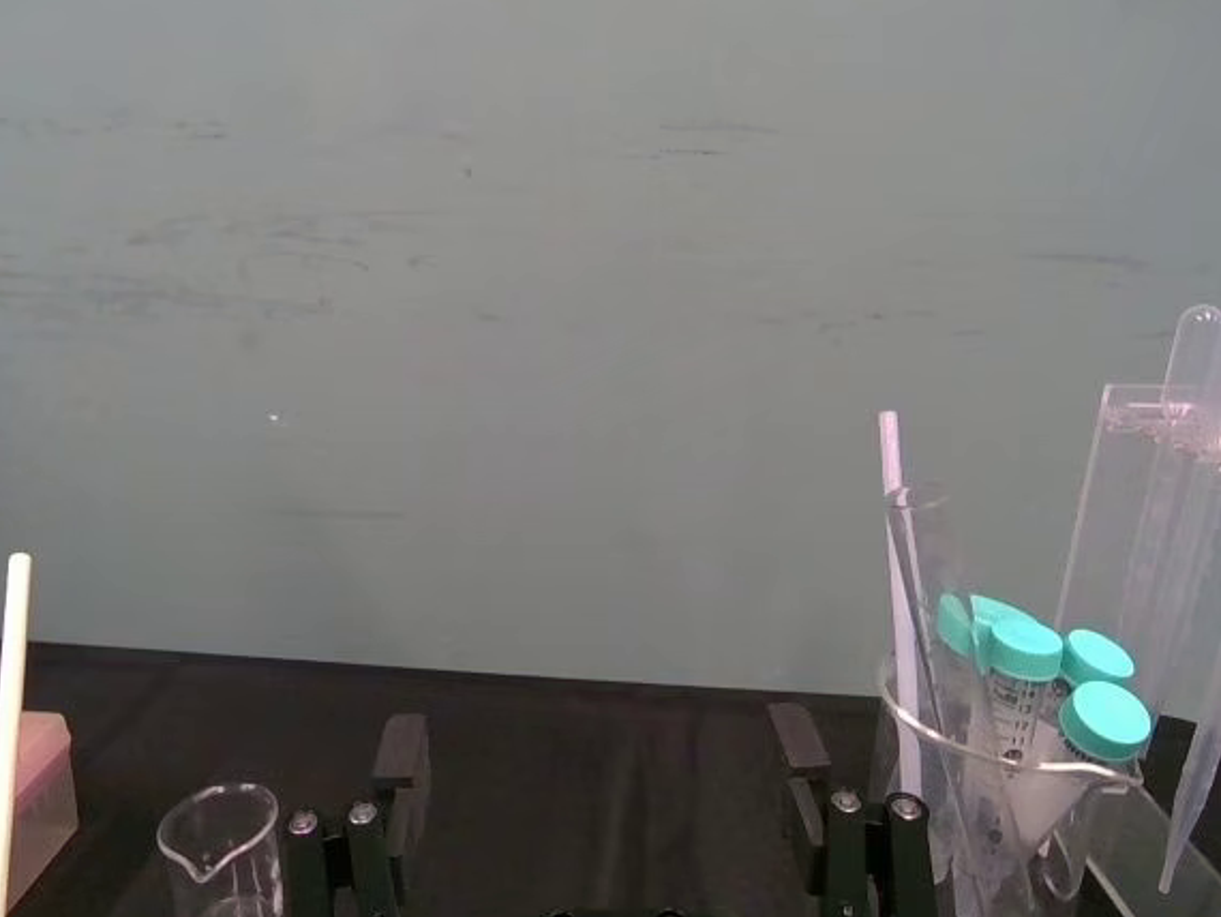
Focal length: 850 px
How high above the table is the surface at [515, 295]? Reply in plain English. It's 16.5 cm up.
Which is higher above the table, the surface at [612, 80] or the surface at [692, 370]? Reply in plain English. It's the surface at [612, 80].
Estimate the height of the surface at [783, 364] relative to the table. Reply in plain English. Its height is 11.7 cm.
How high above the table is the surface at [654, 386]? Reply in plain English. It's 9.5 cm up.
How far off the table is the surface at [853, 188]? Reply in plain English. Its height is 25.2 cm.
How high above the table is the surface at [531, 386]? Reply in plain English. It's 9.1 cm up.
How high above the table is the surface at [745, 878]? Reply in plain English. Its height is 0.0 cm.
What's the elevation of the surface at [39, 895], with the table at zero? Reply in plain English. It's 0.0 cm up.
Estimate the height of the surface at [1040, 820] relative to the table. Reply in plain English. It's 6.8 cm up.
